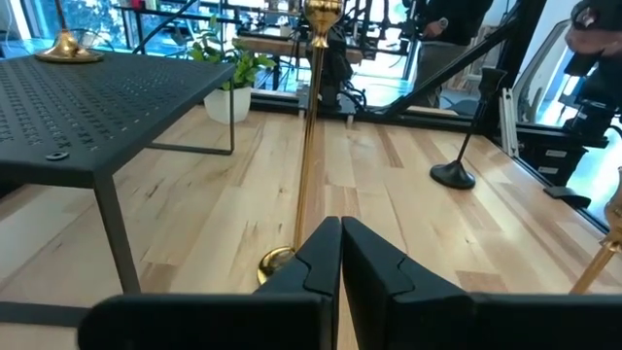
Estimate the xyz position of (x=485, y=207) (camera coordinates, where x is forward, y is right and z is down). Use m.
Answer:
(0.441, 0.242, 0.041)

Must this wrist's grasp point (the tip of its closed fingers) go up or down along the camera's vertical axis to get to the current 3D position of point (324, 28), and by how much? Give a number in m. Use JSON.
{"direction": "up", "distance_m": 0.110}

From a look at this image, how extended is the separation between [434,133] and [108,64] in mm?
614

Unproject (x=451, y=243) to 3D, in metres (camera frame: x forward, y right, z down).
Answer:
(0.363, 0.160, 0.076)

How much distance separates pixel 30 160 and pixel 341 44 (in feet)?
1.961

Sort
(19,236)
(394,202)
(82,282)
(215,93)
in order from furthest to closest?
(215,93), (394,202), (19,236), (82,282)

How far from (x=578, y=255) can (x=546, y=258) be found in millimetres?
47

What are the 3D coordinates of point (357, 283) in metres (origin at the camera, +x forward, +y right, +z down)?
(0.080, 0.011, 0.027)

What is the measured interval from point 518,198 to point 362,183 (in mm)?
238

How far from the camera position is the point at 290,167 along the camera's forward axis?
491 mm

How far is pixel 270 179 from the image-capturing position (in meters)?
0.452

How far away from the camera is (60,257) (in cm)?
29.0

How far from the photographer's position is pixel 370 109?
732mm

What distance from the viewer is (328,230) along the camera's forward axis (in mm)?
91

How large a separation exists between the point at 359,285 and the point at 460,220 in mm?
376

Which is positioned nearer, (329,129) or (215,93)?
(215,93)

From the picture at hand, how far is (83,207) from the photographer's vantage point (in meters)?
0.355

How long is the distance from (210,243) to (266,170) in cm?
17.2

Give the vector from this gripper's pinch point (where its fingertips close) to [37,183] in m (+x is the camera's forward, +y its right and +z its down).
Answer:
(0.058, -0.158, -0.016)

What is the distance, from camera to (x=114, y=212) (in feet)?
0.612

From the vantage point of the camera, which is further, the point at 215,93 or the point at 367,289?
the point at 215,93

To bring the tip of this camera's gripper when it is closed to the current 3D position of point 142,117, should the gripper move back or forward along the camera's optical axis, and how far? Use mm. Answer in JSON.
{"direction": "forward", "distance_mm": 125}

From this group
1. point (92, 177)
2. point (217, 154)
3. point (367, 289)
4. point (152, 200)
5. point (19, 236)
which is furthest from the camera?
point (217, 154)

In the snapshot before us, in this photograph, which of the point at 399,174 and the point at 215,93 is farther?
the point at 215,93

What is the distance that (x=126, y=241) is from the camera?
0.203m

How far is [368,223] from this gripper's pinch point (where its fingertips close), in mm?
283

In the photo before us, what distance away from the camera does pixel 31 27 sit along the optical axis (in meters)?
3.698
